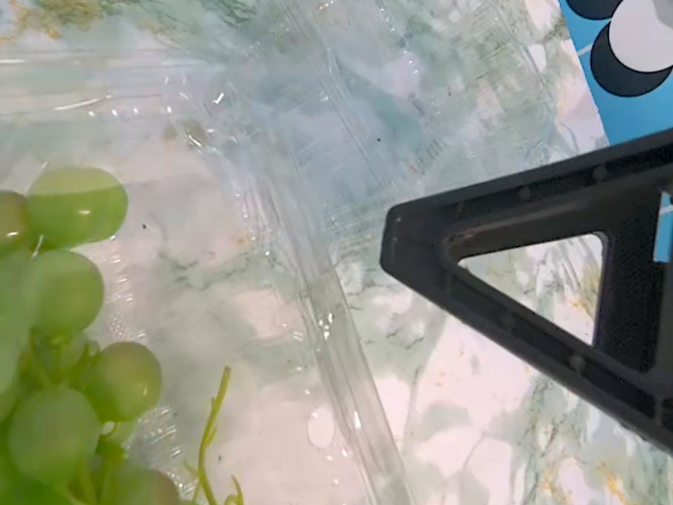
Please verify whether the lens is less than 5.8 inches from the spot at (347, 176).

Nope.

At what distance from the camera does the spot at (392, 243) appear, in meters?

About 0.145 meters.

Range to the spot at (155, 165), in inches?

The spot at (155, 165) sits about 8.4 inches away.

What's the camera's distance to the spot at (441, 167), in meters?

Looks like 0.362 meters.

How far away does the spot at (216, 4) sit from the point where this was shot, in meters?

It's 0.258 meters away.

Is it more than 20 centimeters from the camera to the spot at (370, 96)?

Yep.

